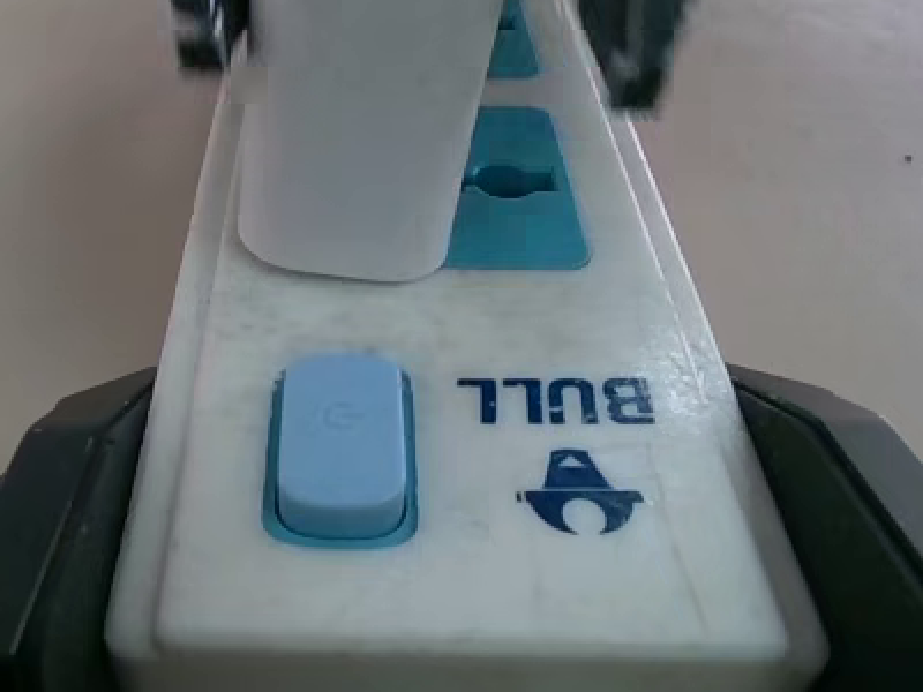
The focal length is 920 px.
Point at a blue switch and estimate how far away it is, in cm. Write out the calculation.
Position in the image: (338, 485)
Opposite edges: (271, 449), (409, 449)
Apparent size = 409 − 271 = 138 px
Real size ≈ 1.2 cm
Distance from the camera = focal length × real size / apparent size = 920 × 1.2 / 138 = 8.0 cm
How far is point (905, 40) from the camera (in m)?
0.21
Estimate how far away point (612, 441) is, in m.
0.08
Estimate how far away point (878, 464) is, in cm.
7.3
